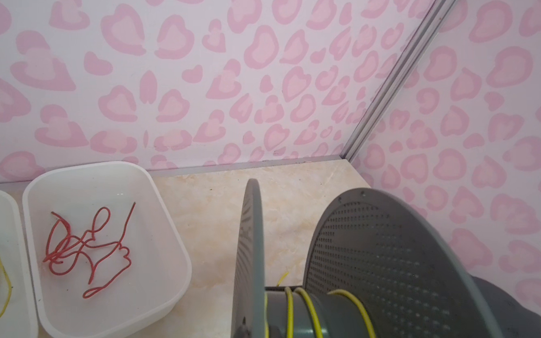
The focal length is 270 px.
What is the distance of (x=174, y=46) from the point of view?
436 mm

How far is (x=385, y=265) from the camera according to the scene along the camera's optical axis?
0.404 ft

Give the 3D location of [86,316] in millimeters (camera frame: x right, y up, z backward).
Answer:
(-230, -172, -318)

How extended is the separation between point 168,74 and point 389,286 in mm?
450

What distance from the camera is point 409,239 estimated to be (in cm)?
11.2

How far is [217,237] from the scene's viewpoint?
0.476 metres

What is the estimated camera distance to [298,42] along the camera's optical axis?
0.548m

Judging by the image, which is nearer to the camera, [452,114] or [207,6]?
[207,6]

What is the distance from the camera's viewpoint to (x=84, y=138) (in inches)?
17.65

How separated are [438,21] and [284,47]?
0.382m

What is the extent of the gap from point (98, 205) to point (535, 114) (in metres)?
0.809

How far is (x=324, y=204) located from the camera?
0.649 m

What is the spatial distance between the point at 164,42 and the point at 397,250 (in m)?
0.434

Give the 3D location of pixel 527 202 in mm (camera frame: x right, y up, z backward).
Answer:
(511, -64, -572)

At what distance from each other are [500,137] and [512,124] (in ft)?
0.094

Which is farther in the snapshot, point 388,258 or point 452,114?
point 452,114

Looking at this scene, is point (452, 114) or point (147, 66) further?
point (452, 114)

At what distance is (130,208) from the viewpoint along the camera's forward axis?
44.4 centimetres

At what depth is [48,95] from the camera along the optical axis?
1.267 ft

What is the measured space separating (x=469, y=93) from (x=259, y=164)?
491mm

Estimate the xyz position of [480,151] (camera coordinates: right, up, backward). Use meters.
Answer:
(0.457, 0.033, -0.627)

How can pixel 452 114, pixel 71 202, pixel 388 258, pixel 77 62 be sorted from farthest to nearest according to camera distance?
pixel 452 114, pixel 71 202, pixel 77 62, pixel 388 258

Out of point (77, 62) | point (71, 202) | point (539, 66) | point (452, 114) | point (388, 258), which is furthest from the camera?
point (452, 114)
